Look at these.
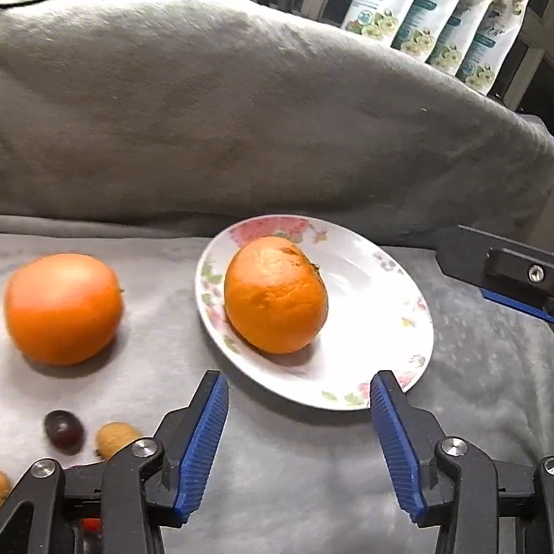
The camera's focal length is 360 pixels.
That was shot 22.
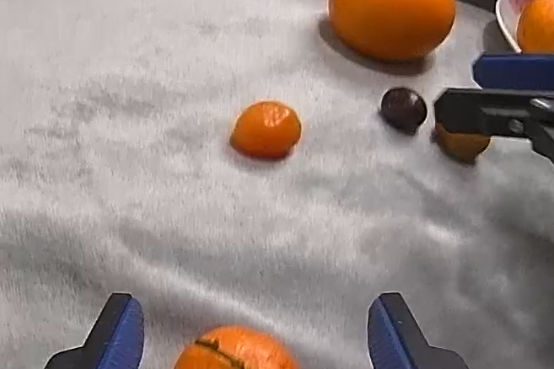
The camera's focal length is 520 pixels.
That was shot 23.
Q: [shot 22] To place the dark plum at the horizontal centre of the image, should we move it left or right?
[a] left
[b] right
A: [b] right
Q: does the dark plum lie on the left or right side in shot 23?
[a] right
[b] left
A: [a] right
